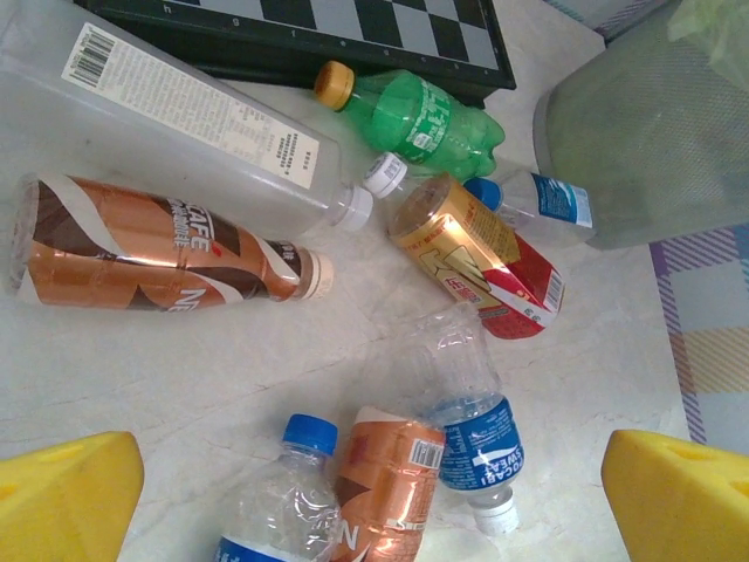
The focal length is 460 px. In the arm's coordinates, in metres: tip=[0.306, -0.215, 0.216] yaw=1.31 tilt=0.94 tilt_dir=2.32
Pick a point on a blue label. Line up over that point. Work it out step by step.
Blue label: pixel (485, 456)
Spot straight below the gripper: (154, 438)
Error right in the picture ~ 0.188 m
Error up in the picture ~ -0.014 m
Picture right, in the arm's axes = (cos(yaw), sin(yaw)) = (cos(1.31), sin(1.31)) = (0.258, 0.966)
Picture up, in the arm's axes = (-sin(yaw), cos(yaw)) = (-0.966, 0.258)
Move = error right * picture right + error up * picture up = 0.188 * (0.258, 0.966) + (-0.014) * (-0.966, 0.258) = (0.062, 0.178) m
New position = tip + move = (0.306, -0.215) + (0.062, 0.178) = (0.368, -0.037) m
Distance to move = sqrt(0.062**2 + 0.178**2) = 0.188 m
Already lined up (within 0.02 m)? 0.188 >= 0.02, so no
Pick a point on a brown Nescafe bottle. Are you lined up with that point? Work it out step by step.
Brown Nescafe bottle: pixel (97, 245)
Spot straight below the gripper: (154, 438)
Error right in the picture ~ -0.045 m
Error up in the picture ~ 0.078 m
Picture right, in the arm's axes = (cos(yaw), sin(yaw)) = (cos(1.31), sin(1.31)) = (0.258, 0.966)
Picture up, in the arm's axes = (-sin(yaw), cos(yaw)) = (-0.966, 0.258)
Move = error right * picture right + error up * picture up = -0.045 * (0.258, 0.966) + 0.078 * (-0.966, 0.258) = (-0.087, -0.023) m
New position = tip + move = (0.306, -0.215) + (-0.087, -0.023) = (0.219, -0.238) m
Distance to move = sqrt((-0.087)**2 + (-0.023)**2) = 0.090 m
Lined up (within 0.02 m)? 0.090 >= 0.02, so no
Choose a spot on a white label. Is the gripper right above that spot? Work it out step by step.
White label: pixel (105, 64)
Spot straight below the gripper: (154, 438)
Error right in the picture ~ -0.055 m
Error up in the picture ~ 0.166 m
Picture right, in the arm's axes = (cos(yaw), sin(yaw)) = (cos(1.31), sin(1.31)) = (0.258, 0.966)
Picture up, in the arm's axes = (-sin(yaw), cos(yaw)) = (-0.966, 0.258)
Move = error right * picture right + error up * picture up = -0.055 * (0.258, 0.966) + 0.166 * (-0.966, 0.258) = (-0.175, -0.010) m
New position = tip + move = (0.306, -0.215) + (-0.175, -0.010) = (0.131, -0.225) m
Distance to move = sqrt((-0.175)**2 + (-0.010)**2) = 0.175 m
Lined up (within 0.02 m)? 0.175 >= 0.02, so no
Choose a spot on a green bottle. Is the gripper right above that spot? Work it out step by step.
Green bottle: pixel (406, 117)
Spot straight below the gripper: (154, 438)
Error right in the picture ~ 0.128 m
Error up in the picture ~ 0.214 m
Picture right, in the arm's axes = (cos(yaw), sin(yaw)) = (cos(1.31), sin(1.31)) = (0.258, 0.966)
Picture up, in the arm's axes = (-sin(yaw), cos(yaw)) = (-0.966, 0.258)
Move = error right * picture right + error up * picture up = 0.128 * (0.258, 0.966) + 0.214 * (-0.966, 0.258) = (-0.174, 0.179) m
New position = tip + move = (0.306, -0.215) + (-0.174, 0.179) = (0.132, -0.036) m
Distance to move = sqrt((-0.174)**2 + 0.179**2) = 0.250 m
Lined up (within 0.02 m)? 0.250 >= 0.02, so no
